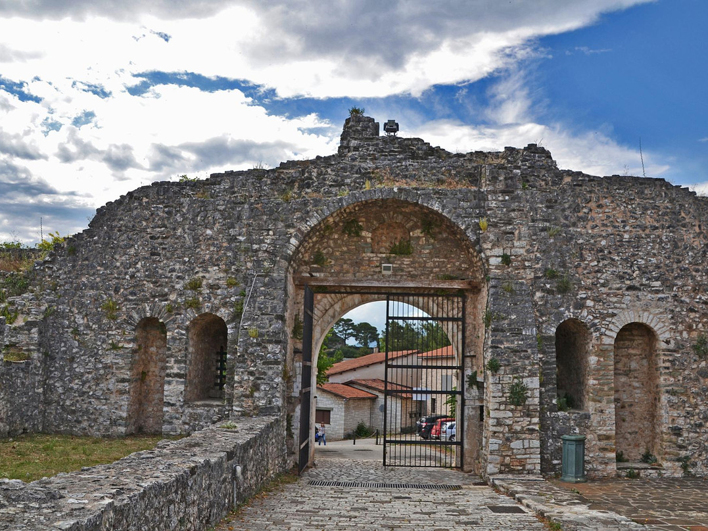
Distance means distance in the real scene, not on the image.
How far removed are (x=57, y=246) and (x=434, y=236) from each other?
7.82 meters

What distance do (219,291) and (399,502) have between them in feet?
17.4

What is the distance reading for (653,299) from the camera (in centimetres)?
1097

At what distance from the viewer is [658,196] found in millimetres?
11284

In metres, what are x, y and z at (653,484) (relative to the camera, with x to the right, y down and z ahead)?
(5.13, 3.74, 10.18)

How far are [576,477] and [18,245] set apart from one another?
14015 millimetres

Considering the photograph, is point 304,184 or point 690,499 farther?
point 304,184

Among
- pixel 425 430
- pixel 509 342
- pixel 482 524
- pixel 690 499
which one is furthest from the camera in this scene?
pixel 425 430

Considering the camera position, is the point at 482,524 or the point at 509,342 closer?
the point at 482,524

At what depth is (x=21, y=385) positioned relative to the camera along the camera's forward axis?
37.9 feet

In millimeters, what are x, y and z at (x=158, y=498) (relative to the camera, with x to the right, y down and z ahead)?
(-1528, 1824, 4655)

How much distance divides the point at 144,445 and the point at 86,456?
1.45 meters

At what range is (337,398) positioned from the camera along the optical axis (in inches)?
1145

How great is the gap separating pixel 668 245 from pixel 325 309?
267 inches

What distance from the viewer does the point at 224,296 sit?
11.5 meters

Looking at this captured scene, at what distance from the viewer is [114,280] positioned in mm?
12029

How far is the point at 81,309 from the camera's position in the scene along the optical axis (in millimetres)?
12106

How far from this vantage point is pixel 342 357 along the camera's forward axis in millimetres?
55062

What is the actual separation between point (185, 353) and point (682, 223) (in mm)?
9805

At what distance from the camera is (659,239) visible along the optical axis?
11.2m

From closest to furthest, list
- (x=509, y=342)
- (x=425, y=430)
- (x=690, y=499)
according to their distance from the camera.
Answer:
(x=690, y=499), (x=509, y=342), (x=425, y=430)

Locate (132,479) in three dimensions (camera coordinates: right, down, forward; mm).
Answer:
(-1760, 1700, 4726)

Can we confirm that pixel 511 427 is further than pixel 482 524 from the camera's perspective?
Yes
